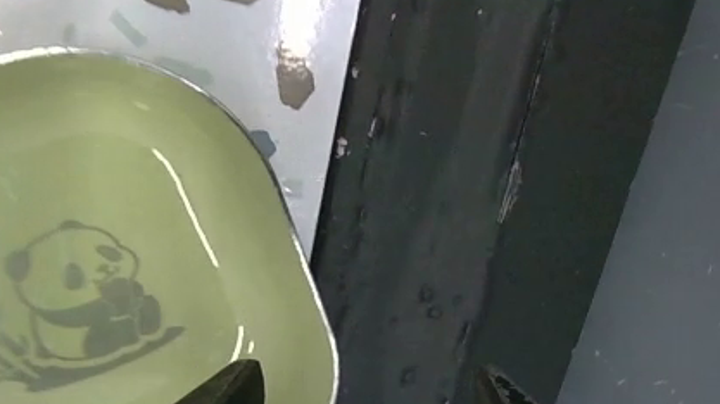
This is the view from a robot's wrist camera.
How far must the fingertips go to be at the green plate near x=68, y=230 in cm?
10.8 centimeters.

